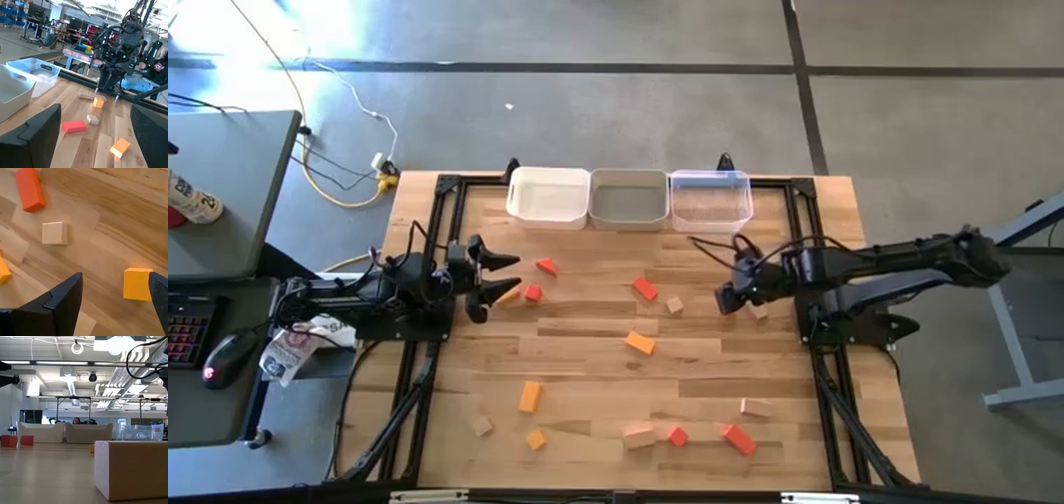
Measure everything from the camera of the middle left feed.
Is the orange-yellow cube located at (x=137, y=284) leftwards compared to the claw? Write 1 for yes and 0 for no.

0

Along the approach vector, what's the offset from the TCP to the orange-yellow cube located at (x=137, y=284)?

5.0 cm

